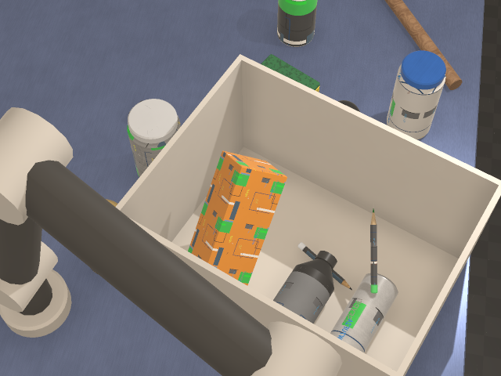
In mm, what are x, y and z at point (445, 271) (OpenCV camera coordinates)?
(288, 123, 1196)

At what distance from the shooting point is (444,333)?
3.774 feet

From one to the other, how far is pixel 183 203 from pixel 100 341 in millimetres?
230

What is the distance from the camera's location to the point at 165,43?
142.9 centimetres

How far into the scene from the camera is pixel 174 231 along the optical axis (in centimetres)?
121.2

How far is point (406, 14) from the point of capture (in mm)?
1426

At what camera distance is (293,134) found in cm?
119.9

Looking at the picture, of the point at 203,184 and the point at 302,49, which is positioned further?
the point at 302,49

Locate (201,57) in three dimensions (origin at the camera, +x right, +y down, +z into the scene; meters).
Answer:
(-0.085, -0.228, 1.412)

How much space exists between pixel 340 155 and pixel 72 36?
0.567 metres

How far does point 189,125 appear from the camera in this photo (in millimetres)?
1073

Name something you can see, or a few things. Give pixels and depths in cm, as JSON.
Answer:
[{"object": "bottle", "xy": [308, 287], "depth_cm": 111.5}, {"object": "pencil", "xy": [313, 257], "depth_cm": 120.0}]

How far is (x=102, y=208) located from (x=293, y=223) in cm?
54.7

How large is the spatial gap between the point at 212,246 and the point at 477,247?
111.5cm

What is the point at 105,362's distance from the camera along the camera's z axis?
3.712 feet

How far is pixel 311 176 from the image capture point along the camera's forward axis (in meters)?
1.265

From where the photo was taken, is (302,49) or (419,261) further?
(302,49)
